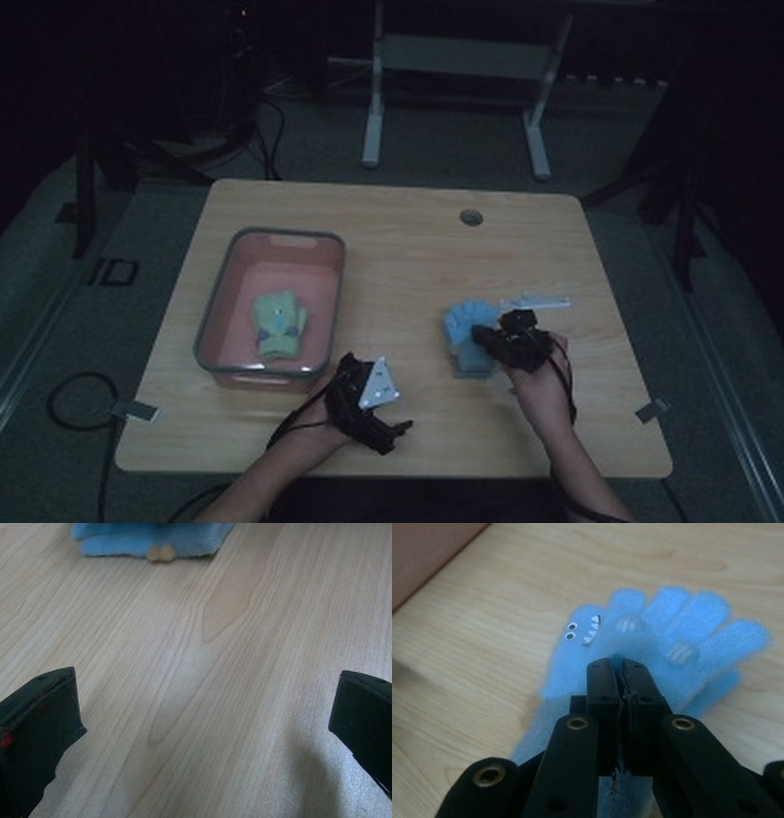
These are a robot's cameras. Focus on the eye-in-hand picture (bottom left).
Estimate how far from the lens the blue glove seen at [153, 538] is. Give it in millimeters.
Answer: 175 mm.
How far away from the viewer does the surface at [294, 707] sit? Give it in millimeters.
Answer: 118 mm.
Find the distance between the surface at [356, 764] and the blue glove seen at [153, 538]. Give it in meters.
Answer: 0.168 m.
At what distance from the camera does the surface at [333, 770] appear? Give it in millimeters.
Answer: 104 mm.
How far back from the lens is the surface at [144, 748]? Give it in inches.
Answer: 4.5 in.
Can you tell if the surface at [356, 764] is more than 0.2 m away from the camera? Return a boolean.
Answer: False
